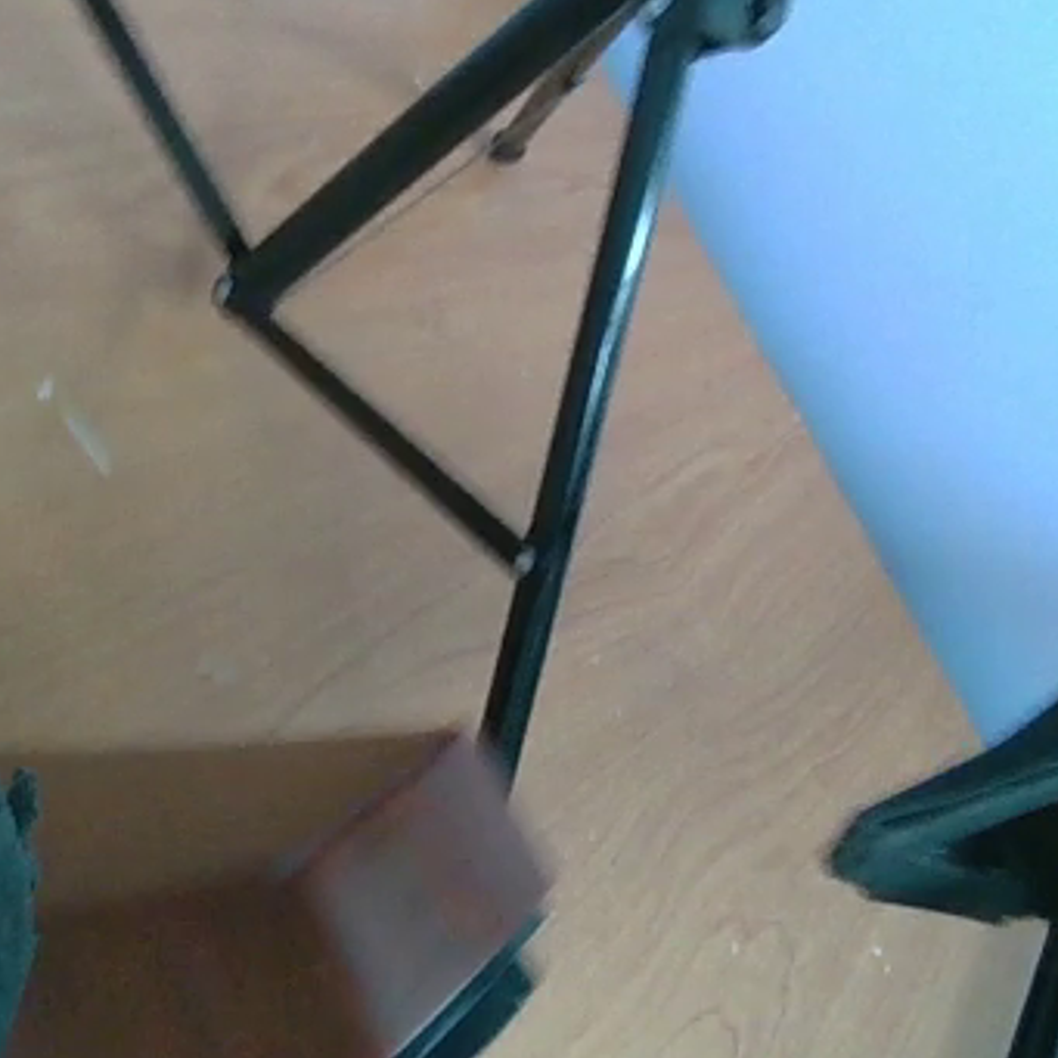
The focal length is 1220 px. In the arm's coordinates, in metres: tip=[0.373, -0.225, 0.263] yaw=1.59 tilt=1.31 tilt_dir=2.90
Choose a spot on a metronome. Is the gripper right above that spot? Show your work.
Metronome: at (401, 892)
Spot straight below the gripper: left of the image
Offset right in the image ≈ 0.017 m
Offset up in the image ≈ 0.014 m
Image right, in the arm's axes = (cos(yaw), sin(yaw)) = (cos(1.59), sin(1.59)) = (-0.019, 1.000)
Image up, in the arm's axes = (-sin(yaw), cos(yaw)) = (-1.000, -0.019)
Move = offset right × image right + offset up × image up = 0.017 × (-0.019, 1.000) + 0.014 × (-1.000, -0.019) = (-0.014, 0.017) m
Target = tip + move = (0.373, -0.225) + (-0.014, 0.017) = (0.359, -0.208) m
Distance to move = √((-0.014)² + 0.017²) = 0.022 m
Lined up (within 0.02 m)? 0.022 ≥ 0.02, so no
